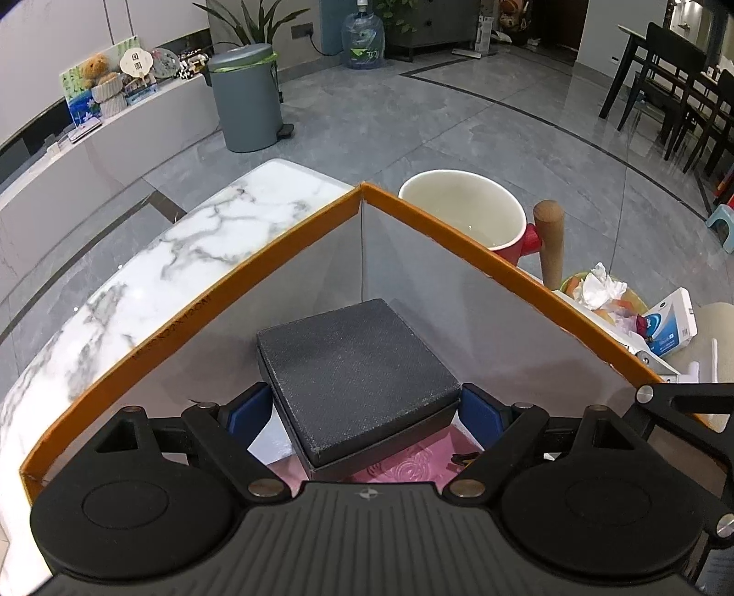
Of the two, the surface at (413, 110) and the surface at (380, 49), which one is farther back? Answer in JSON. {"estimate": "surface at (380, 49)"}
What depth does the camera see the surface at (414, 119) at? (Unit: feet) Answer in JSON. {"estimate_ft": 4.4}
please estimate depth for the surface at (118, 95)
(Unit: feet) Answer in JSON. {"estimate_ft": 2.9}
